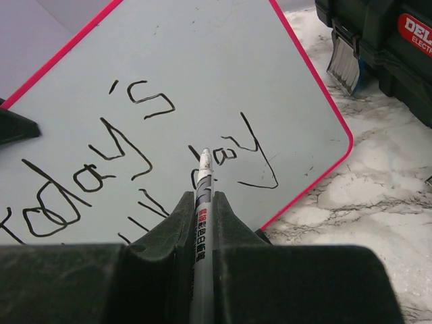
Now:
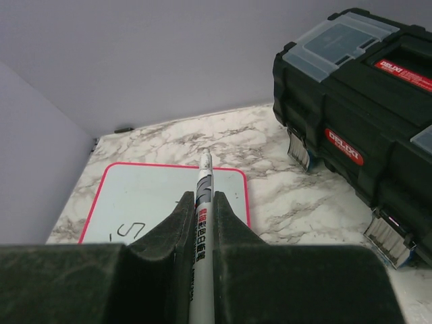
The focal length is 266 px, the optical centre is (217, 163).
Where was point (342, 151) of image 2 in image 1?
[424, 51]
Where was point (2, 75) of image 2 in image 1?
out of view
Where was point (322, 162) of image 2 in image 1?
[376, 82]
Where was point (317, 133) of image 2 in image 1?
[384, 25]
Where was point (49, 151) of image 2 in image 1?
hidden
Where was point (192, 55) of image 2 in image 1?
out of view
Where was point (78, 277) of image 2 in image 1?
on the gripper
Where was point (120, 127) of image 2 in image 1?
hidden
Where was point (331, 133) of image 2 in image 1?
[409, 20]
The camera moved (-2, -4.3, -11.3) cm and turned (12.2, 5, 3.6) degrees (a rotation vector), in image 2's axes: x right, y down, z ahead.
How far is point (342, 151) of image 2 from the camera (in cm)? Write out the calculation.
Same point in image 1: (424, 51)
Lens distortion: small
Corrected for the turn = (424, 51) rotated by (-12.2, -5, -3.6) degrees = (373, 107)
Parallax in y = 107 - 151 = -44 px
Pixels from centre = 107 - 163 = -56 px
Depth = (focal length * move down - pixels from centre * move ahead) / parallax = (266 * (-4.3) - (-56) * (-11.3)) / (-44) = (-1143.8 - 632.8) / (-44) = -1776.6 / (-44) = 40.4 cm
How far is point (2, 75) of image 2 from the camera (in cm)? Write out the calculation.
Same point in image 1: out of view, so can't triangulate
Estimated depth: about 73.3 cm
